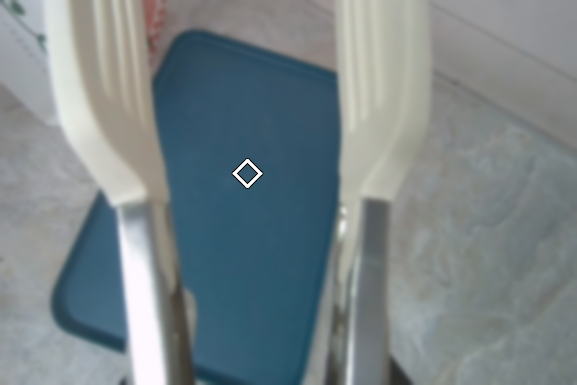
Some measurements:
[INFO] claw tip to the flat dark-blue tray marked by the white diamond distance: 0.30 m
